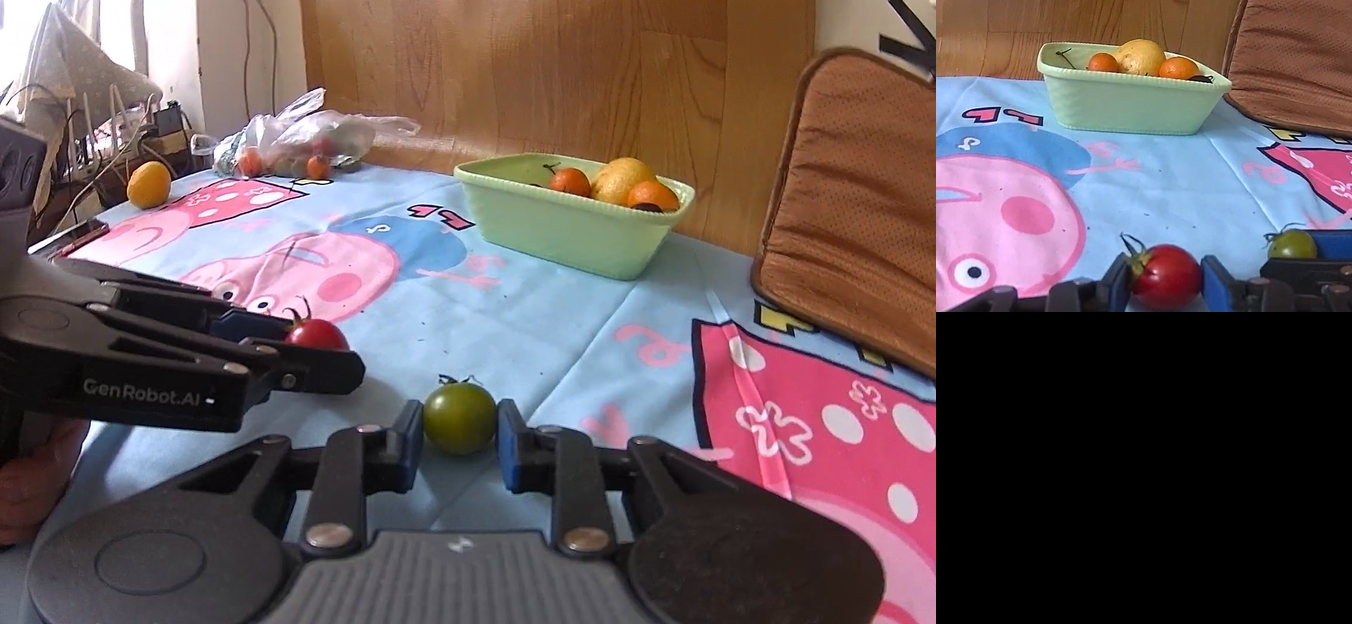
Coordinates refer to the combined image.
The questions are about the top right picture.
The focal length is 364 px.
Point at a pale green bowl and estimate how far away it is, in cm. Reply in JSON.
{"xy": [1133, 109], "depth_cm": 28.9}
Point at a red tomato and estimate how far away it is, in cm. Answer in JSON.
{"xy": [1167, 277], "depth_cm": 13.7}
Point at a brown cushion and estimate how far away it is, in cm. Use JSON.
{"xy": [1318, 50], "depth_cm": 50.8}
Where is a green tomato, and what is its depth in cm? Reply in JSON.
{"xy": [1292, 245], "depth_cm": 17.6}
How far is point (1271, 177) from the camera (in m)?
0.284
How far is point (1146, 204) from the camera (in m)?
0.223
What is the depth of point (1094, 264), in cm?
17.1
